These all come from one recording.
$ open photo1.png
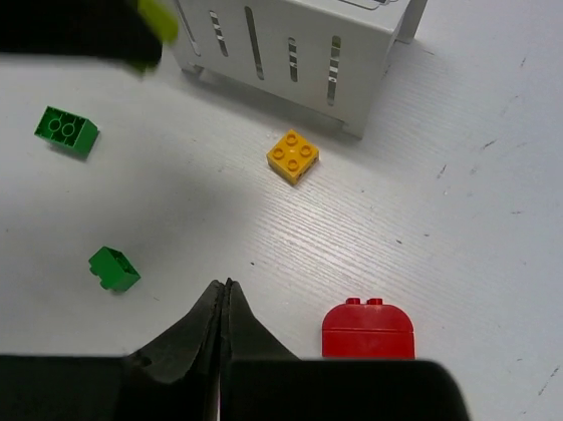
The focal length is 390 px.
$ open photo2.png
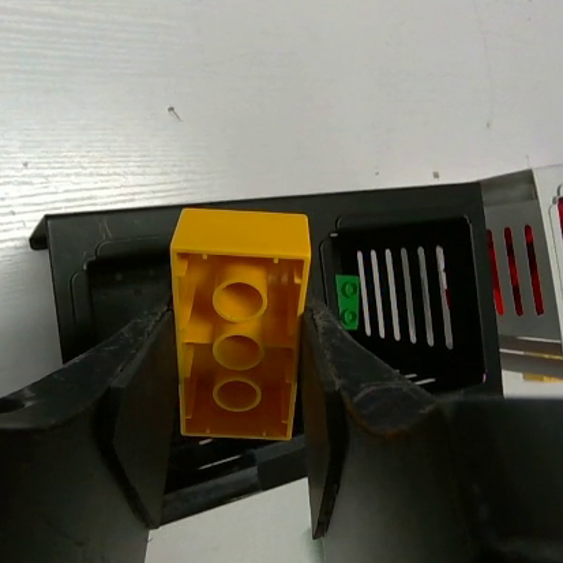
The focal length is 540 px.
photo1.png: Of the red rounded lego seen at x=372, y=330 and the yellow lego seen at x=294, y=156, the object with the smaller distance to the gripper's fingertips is the red rounded lego.
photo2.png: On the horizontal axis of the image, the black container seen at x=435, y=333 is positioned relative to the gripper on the right.
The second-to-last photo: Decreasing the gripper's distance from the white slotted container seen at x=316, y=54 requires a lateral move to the right.
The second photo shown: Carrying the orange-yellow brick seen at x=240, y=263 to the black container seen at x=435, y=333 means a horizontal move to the right in the frame.
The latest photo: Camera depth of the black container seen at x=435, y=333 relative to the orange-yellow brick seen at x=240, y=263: farther.
